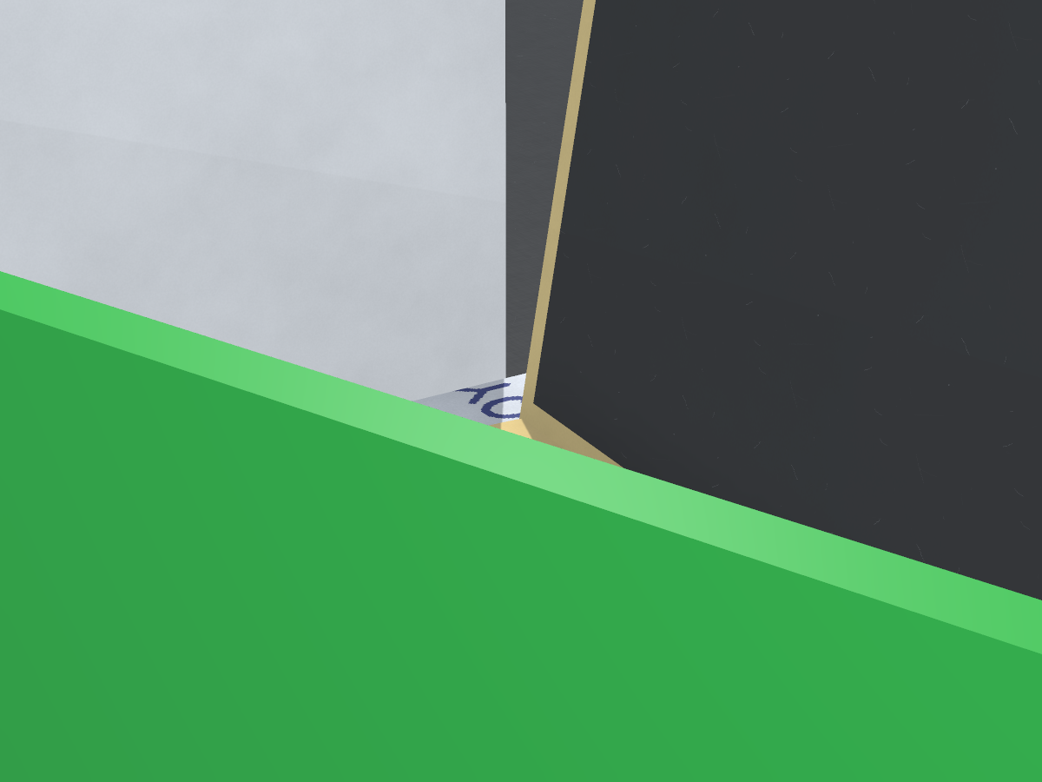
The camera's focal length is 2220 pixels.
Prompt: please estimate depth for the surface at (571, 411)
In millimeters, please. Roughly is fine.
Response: 815 millimetres

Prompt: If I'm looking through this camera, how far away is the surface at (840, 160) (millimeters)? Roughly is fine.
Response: 674 millimetres

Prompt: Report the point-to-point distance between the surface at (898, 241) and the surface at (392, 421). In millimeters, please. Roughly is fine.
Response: 355 millimetres

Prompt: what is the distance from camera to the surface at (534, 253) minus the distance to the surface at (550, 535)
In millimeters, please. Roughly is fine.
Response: 3562 millimetres

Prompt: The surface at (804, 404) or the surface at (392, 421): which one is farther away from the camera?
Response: the surface at (804, 404)

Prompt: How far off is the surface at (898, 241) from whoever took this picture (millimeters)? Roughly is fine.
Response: 651 millimetres

